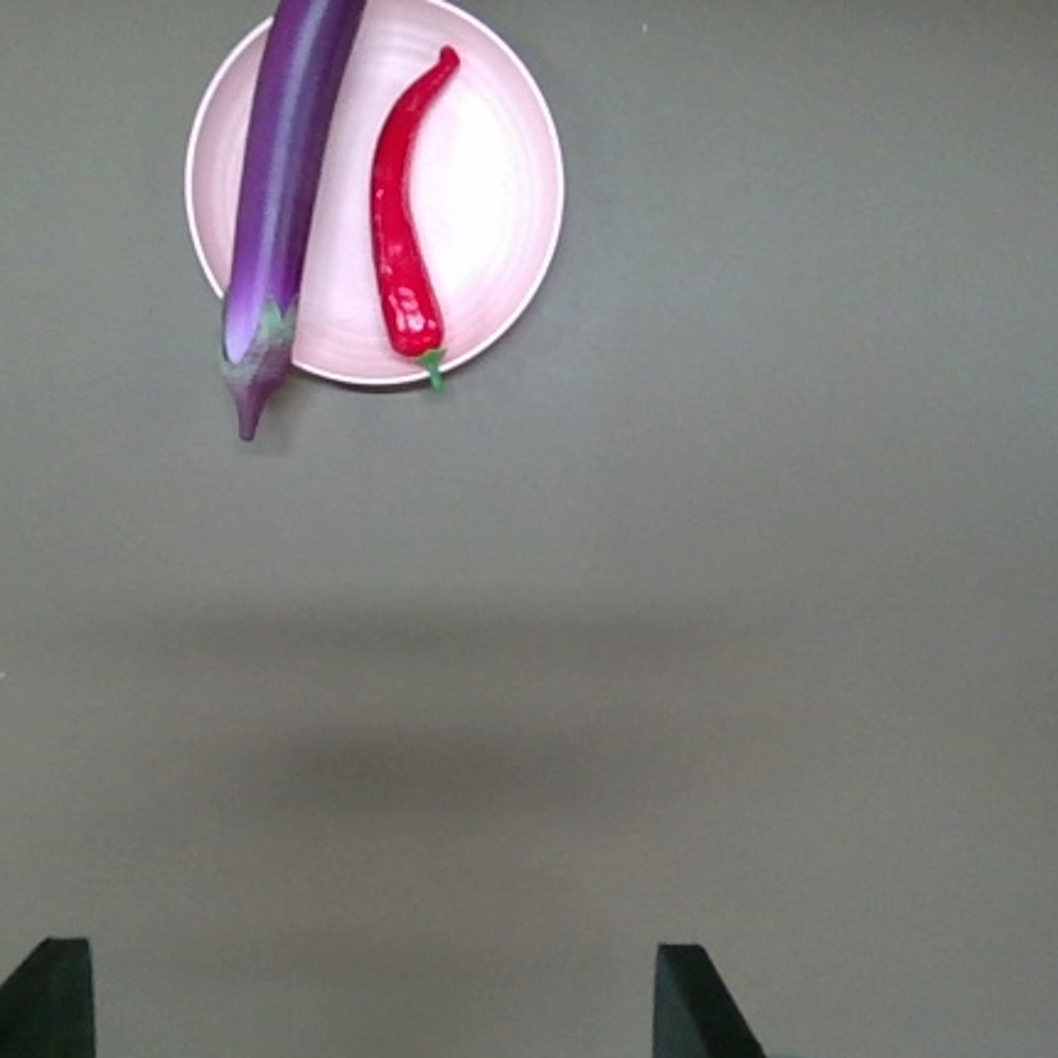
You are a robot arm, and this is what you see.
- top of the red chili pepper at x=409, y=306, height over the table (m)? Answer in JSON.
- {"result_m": 0.027}
